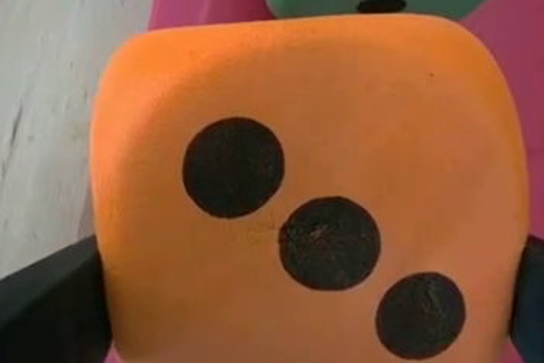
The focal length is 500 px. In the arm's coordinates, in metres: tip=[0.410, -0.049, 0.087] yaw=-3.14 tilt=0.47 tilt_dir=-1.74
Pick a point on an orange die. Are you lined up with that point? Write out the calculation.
Orange die: pixel (307, 214)
Going straight down, the gripper lands at: (311, 244)
Offset right in the picture ≈ -0.005 m
Offset up in the picture ≈ 0.007 m
Picture right, in the arm's axes = (cos(yaw), sin(yaw)) = (cos(-3.14), sin(-3.14)) = (-1.000, -0.002)
Picture up, in the arm's axes = (-sin(yaw), cos(yaw)) = (0.002, -1.000)
Move = offset right × picture right + offset up × picture up = -0.005 × (-1.000, -0.002) + 0.007 × (0.002, -1.000) = (0.005, -0.007) m
Goal = tip + move = (0.410, -0.049) + (0.005, -0.007) = (0.415, -0.056) m
Length of the move = √(0.005² + (-0.007)²) = 0.009 m
Lined up (within 0.02 m)? 0.009 < 0.02, so yes
